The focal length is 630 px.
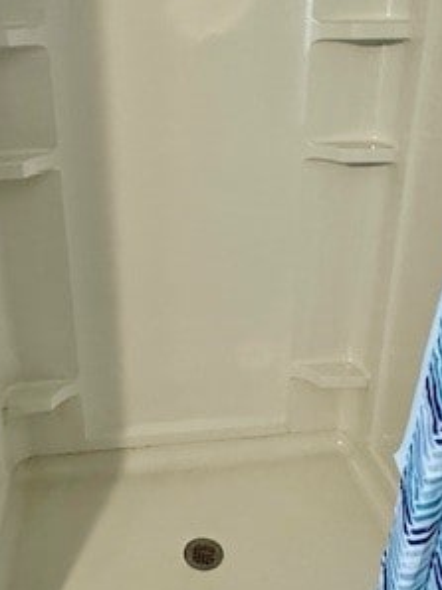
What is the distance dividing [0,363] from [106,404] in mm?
285

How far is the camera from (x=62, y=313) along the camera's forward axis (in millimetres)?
1461

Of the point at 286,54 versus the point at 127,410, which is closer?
the point at 286,54

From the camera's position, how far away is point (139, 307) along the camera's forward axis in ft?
4.94

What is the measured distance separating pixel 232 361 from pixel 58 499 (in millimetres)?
538

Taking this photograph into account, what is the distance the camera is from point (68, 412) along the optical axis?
1.57 m

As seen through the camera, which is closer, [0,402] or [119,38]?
[119,38]

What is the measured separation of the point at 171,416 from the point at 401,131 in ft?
2.90

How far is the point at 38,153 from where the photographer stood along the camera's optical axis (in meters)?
1.29

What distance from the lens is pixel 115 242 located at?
1.42m

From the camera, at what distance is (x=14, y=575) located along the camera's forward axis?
4.42 ft

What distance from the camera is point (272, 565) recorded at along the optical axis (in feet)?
4.61

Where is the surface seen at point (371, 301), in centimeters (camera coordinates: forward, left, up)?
(156, -36, -1)

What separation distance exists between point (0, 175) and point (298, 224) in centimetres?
68

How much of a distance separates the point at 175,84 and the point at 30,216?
0.42 m

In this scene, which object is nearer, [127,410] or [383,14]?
[383,14]

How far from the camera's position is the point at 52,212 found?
1.35 meters

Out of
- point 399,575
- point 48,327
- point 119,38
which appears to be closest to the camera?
point 399,575

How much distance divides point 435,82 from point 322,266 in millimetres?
497

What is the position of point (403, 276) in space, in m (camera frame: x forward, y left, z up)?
(1.42, -0.39, 0.05)

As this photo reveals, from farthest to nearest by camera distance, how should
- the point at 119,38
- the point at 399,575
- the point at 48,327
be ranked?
the point at 48,327 > the point at 119,38 > the point at 399,575

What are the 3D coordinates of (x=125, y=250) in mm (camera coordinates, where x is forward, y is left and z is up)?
(1437, 221, 105)

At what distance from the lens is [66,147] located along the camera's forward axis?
1.31m
